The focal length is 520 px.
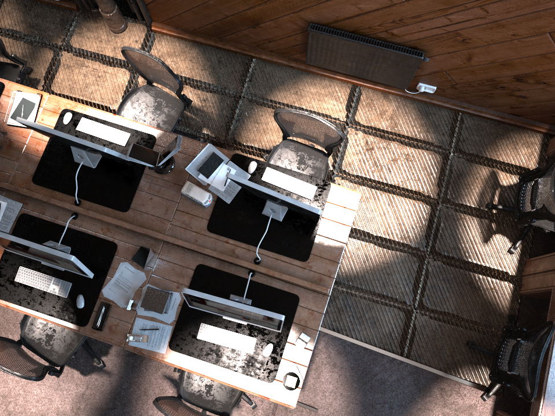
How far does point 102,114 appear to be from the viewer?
4320 millimetres

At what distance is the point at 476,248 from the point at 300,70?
7.93ft

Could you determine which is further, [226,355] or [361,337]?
[361,337]

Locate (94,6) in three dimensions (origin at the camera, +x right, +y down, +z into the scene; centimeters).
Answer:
(-189, -208, 535)

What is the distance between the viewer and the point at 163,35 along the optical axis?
5302 millimetres

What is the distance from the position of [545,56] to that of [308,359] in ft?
9.65

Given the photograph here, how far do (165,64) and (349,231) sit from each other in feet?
6.40

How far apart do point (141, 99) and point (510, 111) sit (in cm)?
344

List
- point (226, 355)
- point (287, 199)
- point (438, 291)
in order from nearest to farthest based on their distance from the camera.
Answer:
point (287, 199)
point (226, 355)
point (438, 291)

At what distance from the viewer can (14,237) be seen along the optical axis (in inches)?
139

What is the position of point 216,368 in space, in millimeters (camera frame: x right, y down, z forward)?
(-455, 1206, 3865)

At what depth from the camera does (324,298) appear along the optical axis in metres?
3.97

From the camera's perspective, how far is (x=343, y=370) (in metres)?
4.55

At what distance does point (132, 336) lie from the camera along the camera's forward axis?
391cm

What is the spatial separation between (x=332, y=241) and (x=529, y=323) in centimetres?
206

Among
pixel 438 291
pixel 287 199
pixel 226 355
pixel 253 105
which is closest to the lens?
pixel 287 199

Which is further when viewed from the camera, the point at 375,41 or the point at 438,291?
the point at 438,291

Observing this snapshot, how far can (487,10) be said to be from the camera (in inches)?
145

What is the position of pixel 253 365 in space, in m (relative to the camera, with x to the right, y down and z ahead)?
(-0.18, 1.18, 3.86)

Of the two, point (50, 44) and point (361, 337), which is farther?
point (50, 44)

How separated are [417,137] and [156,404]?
11.0ft

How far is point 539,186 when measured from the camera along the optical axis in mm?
4233

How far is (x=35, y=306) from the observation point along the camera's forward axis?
3.98m
